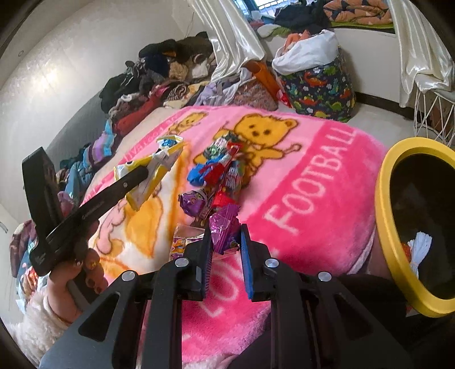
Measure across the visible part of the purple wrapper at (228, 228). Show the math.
Physical span: about 1.9 cm
Edges: (210, 230), (239, 228)
Span in pixels = sqrt((239 - 210)^2 + (230 - 228)^2) = 29 px
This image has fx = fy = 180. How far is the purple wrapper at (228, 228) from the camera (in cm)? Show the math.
Distance from the camera = focal length * physical span / span in pixels = 180 * 1.9 / 29 = 11.8 cm
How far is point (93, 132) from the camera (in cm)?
153.9
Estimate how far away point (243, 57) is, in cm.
132.0
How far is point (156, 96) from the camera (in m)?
1.450
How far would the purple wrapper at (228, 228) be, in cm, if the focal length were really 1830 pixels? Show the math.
Distance from the camera = focal length * physical span / span in pixels = 1830 * 1.9 / 29 = 119.9 cm
